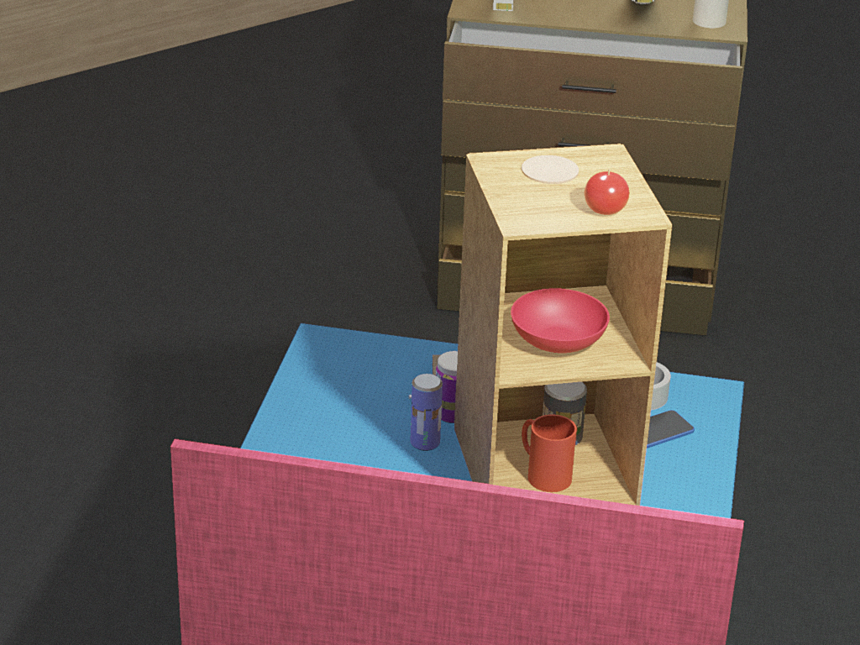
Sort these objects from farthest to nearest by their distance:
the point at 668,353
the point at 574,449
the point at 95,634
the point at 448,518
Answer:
the point at 668,353
the point at 95,634
the point at 574,449
the point at 448,518

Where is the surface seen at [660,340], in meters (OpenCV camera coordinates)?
(0.636, 0.050, 5.131)

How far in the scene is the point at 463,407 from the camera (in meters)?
3.250

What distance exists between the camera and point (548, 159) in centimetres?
303.7

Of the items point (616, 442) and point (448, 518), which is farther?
point (616, 442)

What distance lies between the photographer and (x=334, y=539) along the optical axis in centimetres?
291.8

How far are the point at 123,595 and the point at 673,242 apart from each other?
1.834 m

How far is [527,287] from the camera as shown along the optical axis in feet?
10.550

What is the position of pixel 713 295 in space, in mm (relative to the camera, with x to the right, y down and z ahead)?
(788, -76, 5173)

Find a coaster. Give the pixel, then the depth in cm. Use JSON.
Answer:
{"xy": [550, 170], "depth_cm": 300.8}

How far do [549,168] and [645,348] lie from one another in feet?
1.091

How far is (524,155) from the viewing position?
3056 millimetres

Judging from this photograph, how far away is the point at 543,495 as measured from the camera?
2.807 m

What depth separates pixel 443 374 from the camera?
3.313 metres

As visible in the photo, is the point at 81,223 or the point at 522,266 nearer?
the point at 522,266

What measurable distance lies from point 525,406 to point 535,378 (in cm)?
36.4

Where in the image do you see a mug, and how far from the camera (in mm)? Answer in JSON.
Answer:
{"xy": [550, 452], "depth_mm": 3145}

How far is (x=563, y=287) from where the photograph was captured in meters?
3.230

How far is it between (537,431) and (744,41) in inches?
75.39
